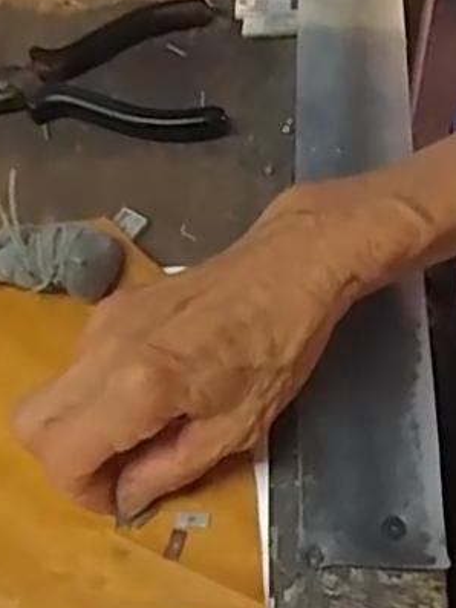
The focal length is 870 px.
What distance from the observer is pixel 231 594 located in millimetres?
294

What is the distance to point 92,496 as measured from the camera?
29.7cm

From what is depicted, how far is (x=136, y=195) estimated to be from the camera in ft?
1.300

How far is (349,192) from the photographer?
0.304 m

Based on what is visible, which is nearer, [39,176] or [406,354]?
[406,354]

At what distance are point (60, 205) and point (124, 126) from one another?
0.051 metres

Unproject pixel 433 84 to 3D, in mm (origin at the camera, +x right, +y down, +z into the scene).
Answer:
(318, -337, 1376)

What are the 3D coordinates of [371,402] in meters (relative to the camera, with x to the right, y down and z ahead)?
(0.053, 0.037, 0.326)

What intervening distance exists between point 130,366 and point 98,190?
158 millimetres

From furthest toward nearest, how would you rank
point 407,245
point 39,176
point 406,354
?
1. point 39,176
2. point 406,354
3. point 407,245

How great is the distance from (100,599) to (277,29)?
29.1 cm

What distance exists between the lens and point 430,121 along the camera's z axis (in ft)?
4.325

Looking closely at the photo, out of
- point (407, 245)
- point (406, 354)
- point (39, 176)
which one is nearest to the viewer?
point (407, 245)

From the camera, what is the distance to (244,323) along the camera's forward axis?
0.275 meters

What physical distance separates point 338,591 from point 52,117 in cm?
26.0

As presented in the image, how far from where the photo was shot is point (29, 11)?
480 millimetres

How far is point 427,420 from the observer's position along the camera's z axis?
1.043 feet

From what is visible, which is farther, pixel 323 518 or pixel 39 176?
pixel 39 176

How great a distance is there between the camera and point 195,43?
45.0 cm

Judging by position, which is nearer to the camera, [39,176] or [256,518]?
[256,518]

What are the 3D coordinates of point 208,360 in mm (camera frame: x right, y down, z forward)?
(-6, 18, 270)

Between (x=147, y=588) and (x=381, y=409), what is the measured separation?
0.107 metres

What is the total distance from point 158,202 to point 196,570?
168mm
